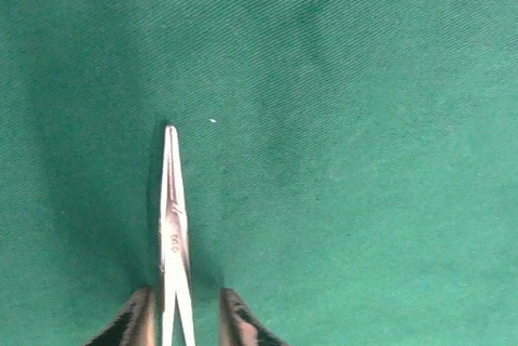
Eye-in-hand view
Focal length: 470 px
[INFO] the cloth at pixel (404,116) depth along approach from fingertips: 2.8 cm
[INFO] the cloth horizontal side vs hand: Right
